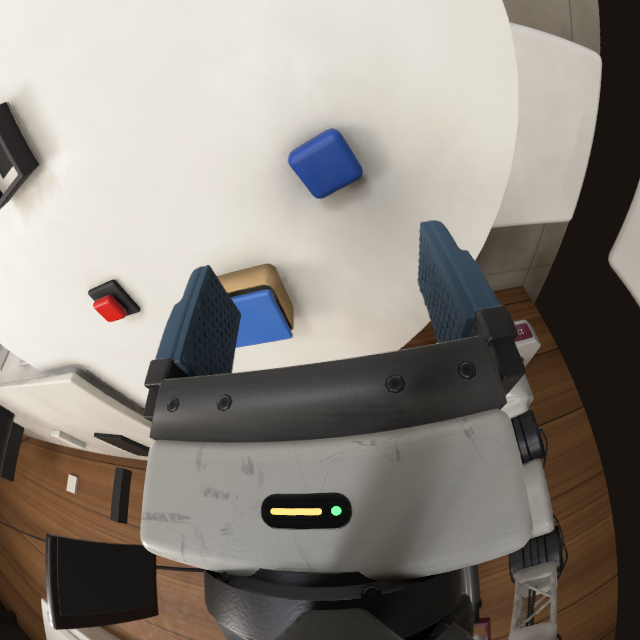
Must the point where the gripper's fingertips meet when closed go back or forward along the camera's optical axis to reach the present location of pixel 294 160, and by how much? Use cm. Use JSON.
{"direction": "forward", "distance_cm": 6.7}

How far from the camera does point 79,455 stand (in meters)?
1.356

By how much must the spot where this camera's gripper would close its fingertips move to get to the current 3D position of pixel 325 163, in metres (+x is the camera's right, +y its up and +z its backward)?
(0.005, 0.102, -0.070)

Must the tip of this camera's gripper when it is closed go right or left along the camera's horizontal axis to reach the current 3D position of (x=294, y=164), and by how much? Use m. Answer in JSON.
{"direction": "left", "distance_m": 0.020}

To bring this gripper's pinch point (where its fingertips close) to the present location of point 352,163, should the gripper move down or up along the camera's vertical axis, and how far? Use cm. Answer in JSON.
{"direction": "up", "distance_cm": 10.3}

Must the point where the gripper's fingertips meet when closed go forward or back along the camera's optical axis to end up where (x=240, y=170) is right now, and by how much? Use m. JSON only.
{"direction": "forward", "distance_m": 0.090}

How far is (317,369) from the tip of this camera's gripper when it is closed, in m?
0.070

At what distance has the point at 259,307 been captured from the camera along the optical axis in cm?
29.6

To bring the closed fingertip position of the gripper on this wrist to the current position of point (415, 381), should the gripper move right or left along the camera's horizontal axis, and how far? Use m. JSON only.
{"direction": "right", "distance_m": 0.023}

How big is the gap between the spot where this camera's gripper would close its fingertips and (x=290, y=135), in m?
0.150

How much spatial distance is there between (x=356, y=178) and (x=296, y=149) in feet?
0.180

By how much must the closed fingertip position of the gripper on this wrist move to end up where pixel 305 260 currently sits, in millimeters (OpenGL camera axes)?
(-15, 44, -179)

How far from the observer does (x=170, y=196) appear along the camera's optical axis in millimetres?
229

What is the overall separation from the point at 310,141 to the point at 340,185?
0.045 meters

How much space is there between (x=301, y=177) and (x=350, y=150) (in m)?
0.046

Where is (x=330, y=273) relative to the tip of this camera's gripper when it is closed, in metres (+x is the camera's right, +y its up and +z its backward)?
(0.013, 0.032, -0.196)

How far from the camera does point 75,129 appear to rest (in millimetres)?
147

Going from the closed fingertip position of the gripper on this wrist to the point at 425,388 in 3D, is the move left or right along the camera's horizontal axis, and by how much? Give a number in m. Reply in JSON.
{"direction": "right", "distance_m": 0.025}

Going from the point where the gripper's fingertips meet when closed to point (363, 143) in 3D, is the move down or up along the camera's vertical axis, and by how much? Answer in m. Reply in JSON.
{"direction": "up", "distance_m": 0.129}

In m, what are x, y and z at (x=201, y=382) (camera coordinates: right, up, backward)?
(-0.034, -0.018, -0.074)
